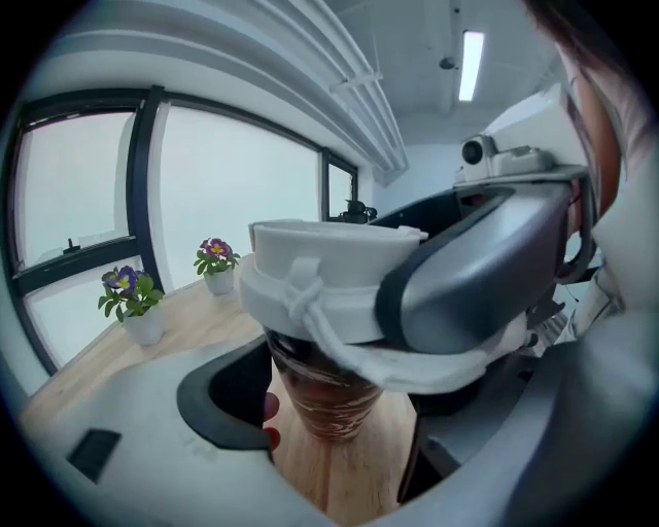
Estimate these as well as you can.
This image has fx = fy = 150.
d_depth(the surface at column 409, row 187, the surface at column 198, row 190):
2.06 m
d_depth(the surface at column 375, row 180, the surface at column 342, row 170):
0.43 m
d_depth(the surface at column 377, row 173, the surface at column 194, row 319):
2.27 m
camera depth of the surface at column 236, row 161:
0.90 m
spatial distance the surface at column 375, row 180 to the surface at column 236, row 161:
2.23 m
